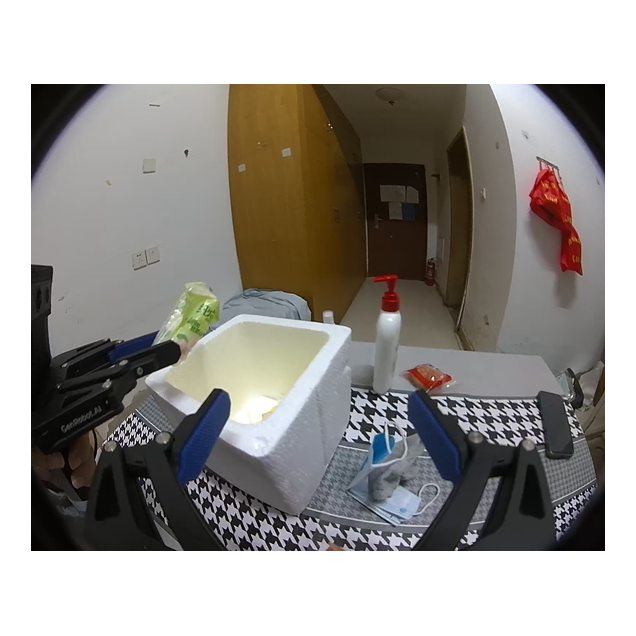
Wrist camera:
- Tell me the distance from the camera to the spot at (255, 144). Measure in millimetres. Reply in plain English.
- That's 1075 millimetres.
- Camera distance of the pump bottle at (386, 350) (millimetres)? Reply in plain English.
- Estimated at 326 millimetres.
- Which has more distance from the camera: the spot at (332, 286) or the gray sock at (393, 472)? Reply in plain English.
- The spot at (332, 286) is further away.
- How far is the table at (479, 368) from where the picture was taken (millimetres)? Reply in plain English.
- The table at (479, 368) sits about 381 millimetres away.
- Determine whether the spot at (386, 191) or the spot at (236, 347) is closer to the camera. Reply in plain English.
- The spot at (236, 347), by the look of it.
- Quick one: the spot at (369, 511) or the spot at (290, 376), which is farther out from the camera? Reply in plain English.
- I think the spot at (290, 376).
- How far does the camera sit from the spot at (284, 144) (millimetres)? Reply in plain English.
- 1033 millimetres or so.
